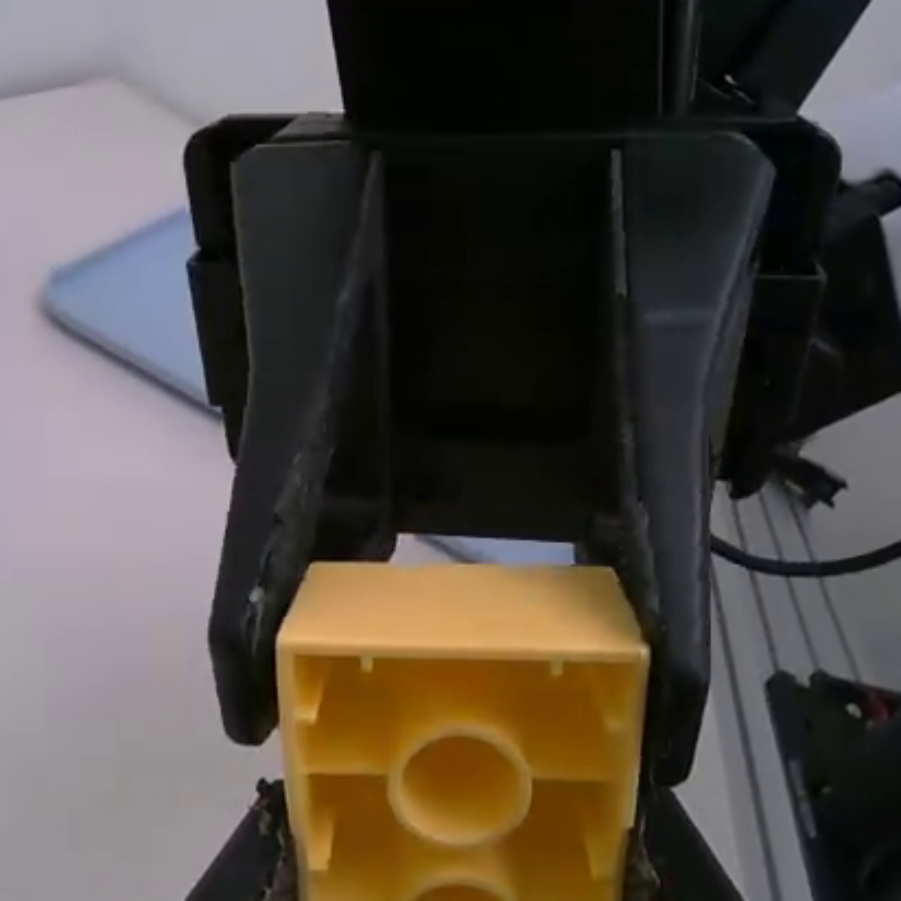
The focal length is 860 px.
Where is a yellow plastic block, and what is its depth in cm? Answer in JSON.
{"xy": [462, 703], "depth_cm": 7.2}
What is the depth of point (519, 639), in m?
0.070
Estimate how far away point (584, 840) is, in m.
0.075
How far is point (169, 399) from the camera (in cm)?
50.0
